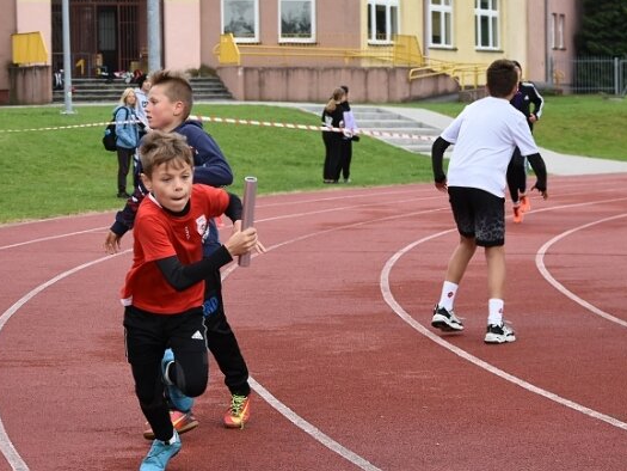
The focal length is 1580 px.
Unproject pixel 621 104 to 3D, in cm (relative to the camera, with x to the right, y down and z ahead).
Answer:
(977, -415, 4989)

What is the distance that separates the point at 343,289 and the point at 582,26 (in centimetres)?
5283

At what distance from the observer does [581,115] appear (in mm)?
45748

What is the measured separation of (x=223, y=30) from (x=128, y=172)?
20.3 meters

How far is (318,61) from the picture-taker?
4769 cm

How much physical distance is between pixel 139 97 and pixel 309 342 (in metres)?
13.9

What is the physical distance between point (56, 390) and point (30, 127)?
2469cm

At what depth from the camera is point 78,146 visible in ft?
102

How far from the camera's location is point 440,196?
25.8 meters

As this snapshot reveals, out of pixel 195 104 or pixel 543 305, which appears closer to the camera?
pixel 543 305

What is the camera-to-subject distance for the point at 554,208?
23.6 m

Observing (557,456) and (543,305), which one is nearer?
(557,456)

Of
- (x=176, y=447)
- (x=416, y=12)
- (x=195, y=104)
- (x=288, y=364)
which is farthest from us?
(x=416, y=12)

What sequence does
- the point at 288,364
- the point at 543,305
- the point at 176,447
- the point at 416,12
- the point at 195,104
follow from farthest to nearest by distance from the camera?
1. the point at 416,12
2. the point at 195,104
3. the point at 543,305
4. the point at 288,364
5. the point at 176,447

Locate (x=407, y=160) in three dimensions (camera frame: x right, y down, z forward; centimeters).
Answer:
(207, -163, 3448)

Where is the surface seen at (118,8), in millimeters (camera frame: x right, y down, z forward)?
(-5548, -6450, 44907)

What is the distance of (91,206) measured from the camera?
919 inches

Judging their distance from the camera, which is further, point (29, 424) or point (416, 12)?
point (416, 12)

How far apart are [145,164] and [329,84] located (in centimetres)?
3898

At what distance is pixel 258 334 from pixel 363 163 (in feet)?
74.1

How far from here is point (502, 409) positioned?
8.43m

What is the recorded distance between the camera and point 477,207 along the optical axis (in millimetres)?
10899

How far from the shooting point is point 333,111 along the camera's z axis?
1135 inches
